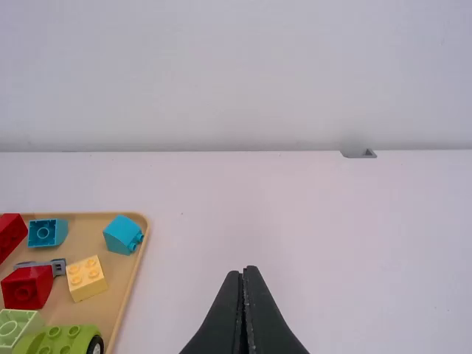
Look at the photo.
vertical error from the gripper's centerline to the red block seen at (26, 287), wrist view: 14 centimeters down
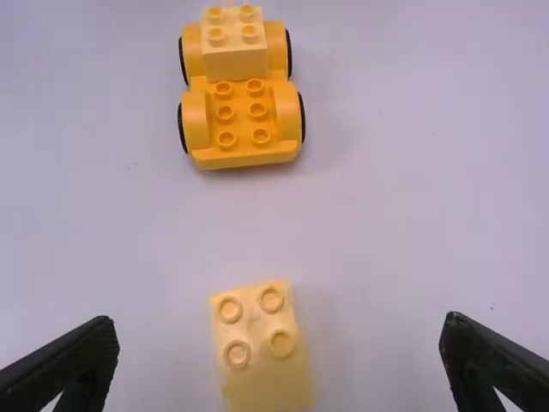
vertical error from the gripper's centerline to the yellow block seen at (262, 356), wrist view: 3 centimeters down
